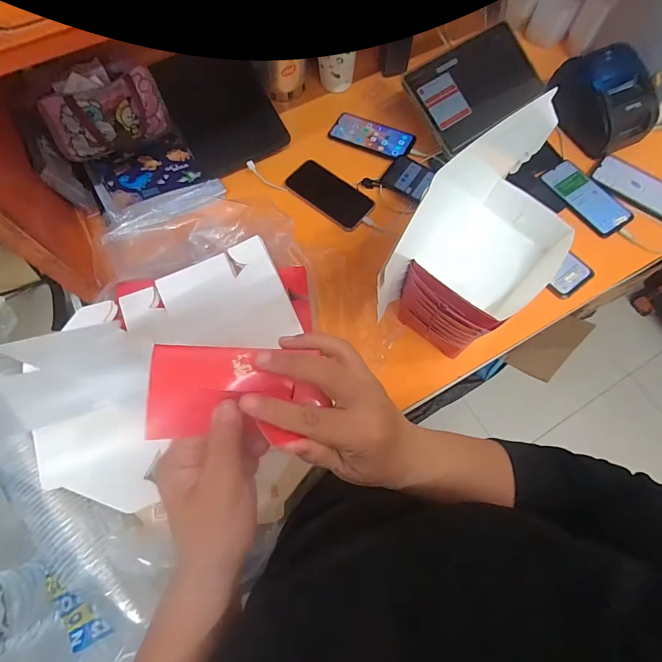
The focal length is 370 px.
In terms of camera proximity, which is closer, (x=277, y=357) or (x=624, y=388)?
(x=277, y=357)

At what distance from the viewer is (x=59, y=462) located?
0.446m

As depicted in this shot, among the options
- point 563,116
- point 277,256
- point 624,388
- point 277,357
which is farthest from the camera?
point 624,388

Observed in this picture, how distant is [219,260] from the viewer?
1.819 feet

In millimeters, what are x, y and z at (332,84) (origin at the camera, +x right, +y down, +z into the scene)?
(3, -510, 756)

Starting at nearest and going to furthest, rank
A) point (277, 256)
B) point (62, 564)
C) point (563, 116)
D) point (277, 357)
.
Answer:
point (277, 357) → point (62, 564) → point (277, 256) → point (563, 116)

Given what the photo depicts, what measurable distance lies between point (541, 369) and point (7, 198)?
1224 mm

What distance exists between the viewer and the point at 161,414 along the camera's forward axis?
0.740 feet

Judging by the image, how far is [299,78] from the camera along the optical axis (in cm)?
76.3

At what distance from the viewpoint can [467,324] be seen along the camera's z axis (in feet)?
1.452

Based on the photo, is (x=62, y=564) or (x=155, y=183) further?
(x=155, y=183)

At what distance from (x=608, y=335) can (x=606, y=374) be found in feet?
0.488

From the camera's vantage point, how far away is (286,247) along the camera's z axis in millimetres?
580

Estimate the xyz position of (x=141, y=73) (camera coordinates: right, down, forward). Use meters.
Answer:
(-0.316, -0.429, 0.612)

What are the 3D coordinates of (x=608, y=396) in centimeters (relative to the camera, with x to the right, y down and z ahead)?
(107.3, 25.4, 141.4)

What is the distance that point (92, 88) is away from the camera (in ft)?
1.867

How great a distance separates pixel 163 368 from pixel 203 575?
129 mm

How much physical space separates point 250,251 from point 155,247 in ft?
0.515

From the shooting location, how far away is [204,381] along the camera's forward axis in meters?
0.238

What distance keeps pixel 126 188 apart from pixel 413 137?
1.765ft

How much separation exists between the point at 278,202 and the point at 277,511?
51.2cm

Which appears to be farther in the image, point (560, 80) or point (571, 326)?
point (571, 326)

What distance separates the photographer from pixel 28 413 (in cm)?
46.5
